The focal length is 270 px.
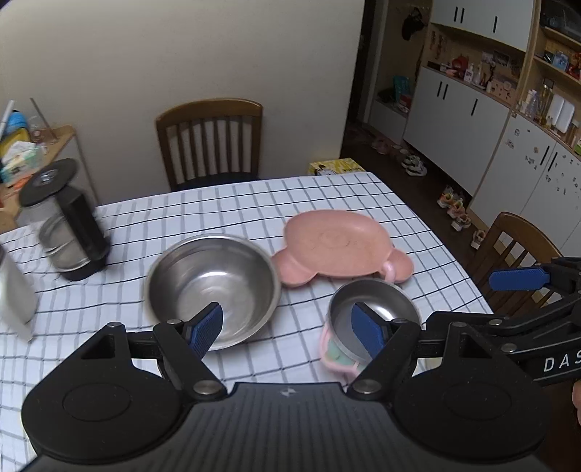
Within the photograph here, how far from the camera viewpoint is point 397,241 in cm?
50.8

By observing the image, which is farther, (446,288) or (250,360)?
(446,288)

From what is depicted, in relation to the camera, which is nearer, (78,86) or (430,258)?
(430,258)

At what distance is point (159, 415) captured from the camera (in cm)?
4.6

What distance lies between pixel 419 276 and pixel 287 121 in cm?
97.3

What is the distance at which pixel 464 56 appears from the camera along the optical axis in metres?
1.620

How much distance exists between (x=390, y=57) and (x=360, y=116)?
837mm

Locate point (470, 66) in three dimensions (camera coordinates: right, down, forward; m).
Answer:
(1.607, -1.537, 1.604)

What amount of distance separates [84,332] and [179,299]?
0.556ft

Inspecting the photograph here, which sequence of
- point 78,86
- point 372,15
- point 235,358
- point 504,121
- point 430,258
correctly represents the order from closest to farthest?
point 235,358 → point 430,258 → point 78,86 → point 504,121 → point 372,15

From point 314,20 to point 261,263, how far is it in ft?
3.484

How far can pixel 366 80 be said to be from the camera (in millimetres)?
2571

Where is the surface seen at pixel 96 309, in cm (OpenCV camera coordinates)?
(-30.2, 10.6, 34.4)

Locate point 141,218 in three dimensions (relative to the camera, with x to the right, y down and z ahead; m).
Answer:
(-0.299, -0.049, 0.497)

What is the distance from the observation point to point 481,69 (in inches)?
59.59

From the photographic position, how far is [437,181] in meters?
2.177

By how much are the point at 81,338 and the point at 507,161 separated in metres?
2.238

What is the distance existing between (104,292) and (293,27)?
3.666 ft

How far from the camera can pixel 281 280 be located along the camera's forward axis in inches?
15.57

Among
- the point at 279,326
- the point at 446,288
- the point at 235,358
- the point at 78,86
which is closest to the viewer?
the point at 235,358

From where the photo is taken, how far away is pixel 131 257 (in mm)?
424

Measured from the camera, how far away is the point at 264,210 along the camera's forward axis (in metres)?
0.539

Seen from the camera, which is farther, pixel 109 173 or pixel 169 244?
pixel 109 173
